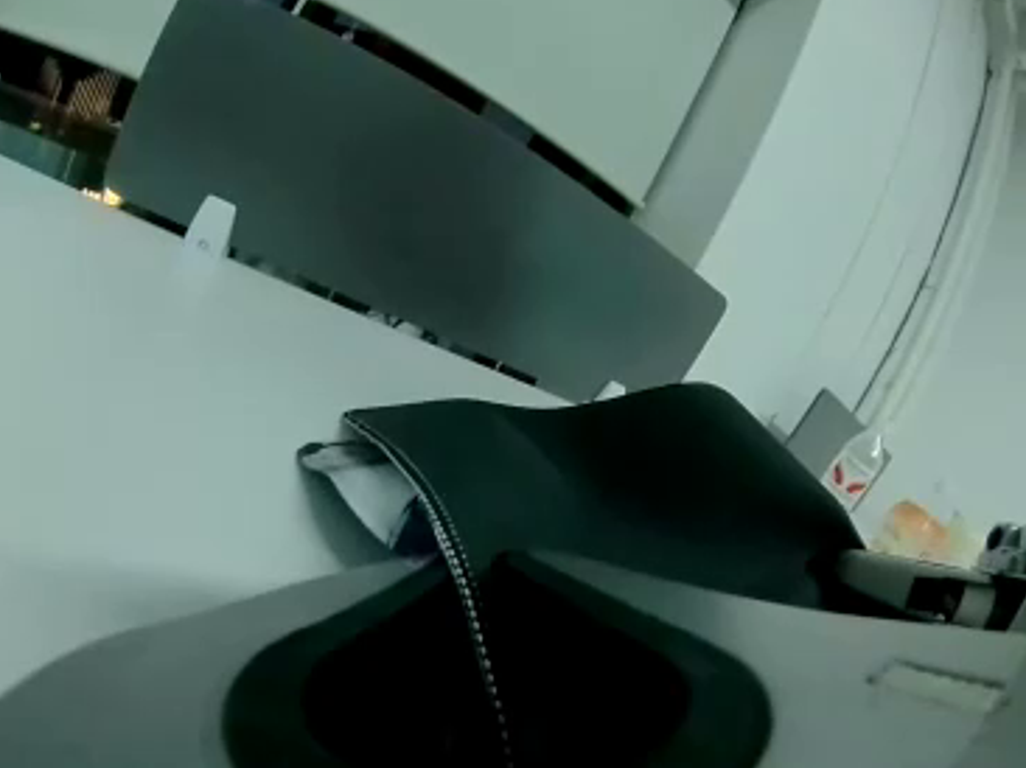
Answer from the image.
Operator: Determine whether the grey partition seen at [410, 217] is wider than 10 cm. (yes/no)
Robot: yes
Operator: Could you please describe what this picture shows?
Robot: A tilted view of a white desk with a grey divider panel behind it, a dark pouch-like item with a zip along its edge in front, and a bottle and other small items to the right.
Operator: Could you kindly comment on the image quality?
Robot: Rather soft, with a greenish tint.
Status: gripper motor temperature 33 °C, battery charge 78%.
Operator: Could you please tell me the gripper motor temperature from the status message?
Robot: 33 °C
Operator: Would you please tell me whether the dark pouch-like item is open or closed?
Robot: It looks open.
